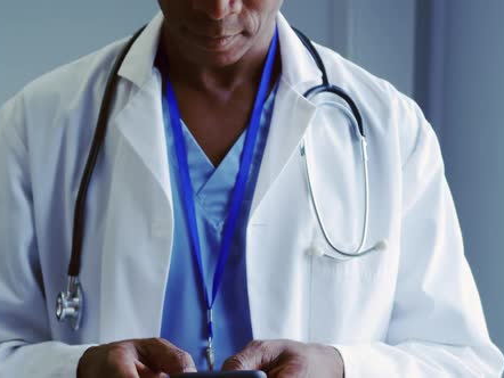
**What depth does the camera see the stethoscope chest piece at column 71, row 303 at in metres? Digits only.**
1.78

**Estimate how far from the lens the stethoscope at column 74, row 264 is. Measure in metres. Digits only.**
1.80

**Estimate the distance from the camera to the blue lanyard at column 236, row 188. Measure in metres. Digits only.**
1.82

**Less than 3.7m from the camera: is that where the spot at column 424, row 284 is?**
Yes.

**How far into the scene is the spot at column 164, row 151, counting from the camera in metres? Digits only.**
1.84

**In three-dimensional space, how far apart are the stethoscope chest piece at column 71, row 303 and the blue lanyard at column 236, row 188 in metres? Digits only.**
0.24

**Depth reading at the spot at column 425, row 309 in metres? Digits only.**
1.82

